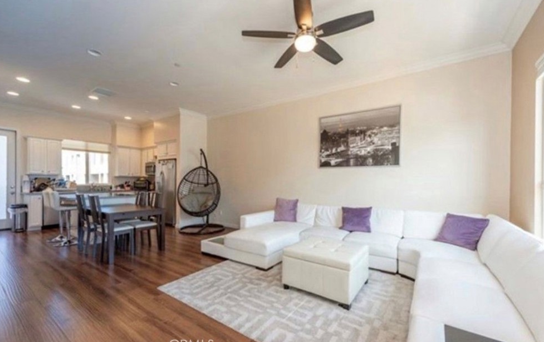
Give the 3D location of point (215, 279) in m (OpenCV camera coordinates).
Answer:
(-0.70, 1.35, 2.90)

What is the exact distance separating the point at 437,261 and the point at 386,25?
2601 mm

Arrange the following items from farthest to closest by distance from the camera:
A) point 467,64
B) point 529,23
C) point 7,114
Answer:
point 7,114, point 467,64, point 529,23

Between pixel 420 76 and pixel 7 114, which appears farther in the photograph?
pixel 7 114

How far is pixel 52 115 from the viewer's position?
6177mm

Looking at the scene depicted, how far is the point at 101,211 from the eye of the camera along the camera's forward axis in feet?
11.8

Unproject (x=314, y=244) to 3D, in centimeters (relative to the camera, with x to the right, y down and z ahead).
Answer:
(51, 89, 281)

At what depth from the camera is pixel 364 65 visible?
3.60 m

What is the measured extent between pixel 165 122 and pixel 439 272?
6580 millimetres

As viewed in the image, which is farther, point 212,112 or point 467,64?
point 212,112

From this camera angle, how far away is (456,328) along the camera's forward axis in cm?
136

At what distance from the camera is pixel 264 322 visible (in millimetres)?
2057

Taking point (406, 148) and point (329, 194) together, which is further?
point (329, 194)

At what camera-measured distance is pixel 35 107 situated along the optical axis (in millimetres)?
5822

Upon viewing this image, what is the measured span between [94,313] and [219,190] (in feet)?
12.5

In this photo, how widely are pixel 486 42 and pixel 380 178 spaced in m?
2.19

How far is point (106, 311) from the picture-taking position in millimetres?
2184

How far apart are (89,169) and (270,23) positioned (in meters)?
7.24

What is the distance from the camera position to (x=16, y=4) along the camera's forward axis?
236 centimetres

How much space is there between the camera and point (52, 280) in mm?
2814

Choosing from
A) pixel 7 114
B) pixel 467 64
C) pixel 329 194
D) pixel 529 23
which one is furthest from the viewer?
pixel 7 114

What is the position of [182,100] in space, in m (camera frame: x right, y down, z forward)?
(-2.01, -1.58, 5.25)

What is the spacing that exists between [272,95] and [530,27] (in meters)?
3.64
